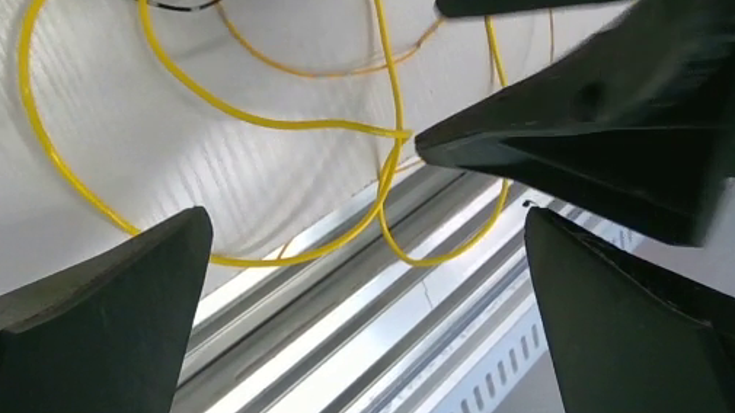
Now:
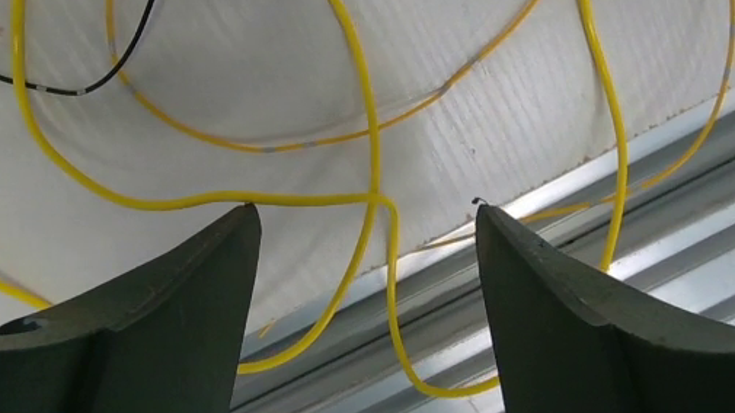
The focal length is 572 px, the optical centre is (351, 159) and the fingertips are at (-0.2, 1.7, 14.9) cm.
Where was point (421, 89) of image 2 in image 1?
[408, 43]
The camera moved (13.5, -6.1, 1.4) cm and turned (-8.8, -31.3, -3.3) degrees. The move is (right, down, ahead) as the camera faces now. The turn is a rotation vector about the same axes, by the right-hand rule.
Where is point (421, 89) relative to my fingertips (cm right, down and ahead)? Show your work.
In image 1: (408, 43)
Lens distortion: small
Without the rotation = (408, 43) rotated by (8.8, 31.3, 3.3) degrees = (810, -83)
Disparity in x = 810 - 421 = 389 px
Pixels from centre = 810 - 351 = 459 px
Depth = (focal length * move right - pixels from centre * move ahead) / disparity = (572 * 13.5 - 459 * 1.4) / 389 = (7722 - 642.6) / 389 = 7079.4 / 389 = 18.2 cm
Right of the camera = (x - centre x) * depth / focal length = (421 - 351) * 18.2 / 572 = 2.2 cm
Down from the camera = (y - centre y) * depth / focal length = (89 - 159) * 18.2 / 572 = -2.2 cm
From the fingertips = (right, down, depth) - fingertips = (2.2, -2.2, 18.2) - (-0.2, 1.7, 14.9) = (2.4, -3.9, 3.3) cm
If I closed now, would that point be between the fingertips? no
